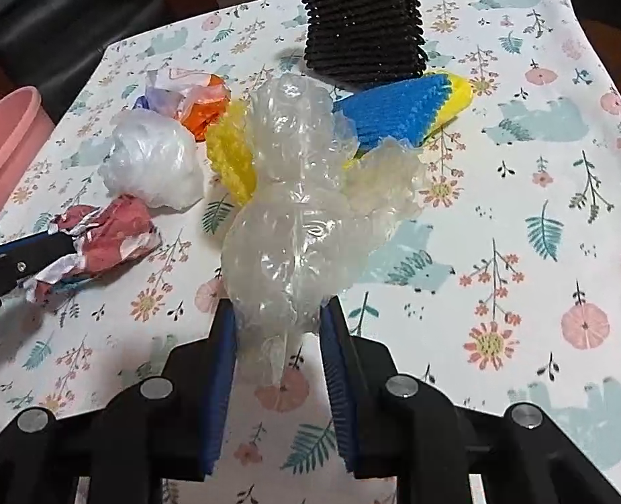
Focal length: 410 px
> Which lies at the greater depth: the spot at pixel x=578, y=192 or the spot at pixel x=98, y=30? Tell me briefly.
The spot at pixel x=98, y=30 is deeper.
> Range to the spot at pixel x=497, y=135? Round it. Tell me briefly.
Looks like 0.21 m.
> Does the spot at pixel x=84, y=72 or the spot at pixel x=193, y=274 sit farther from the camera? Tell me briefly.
Looks like the spot at pixel x=84, y=72.
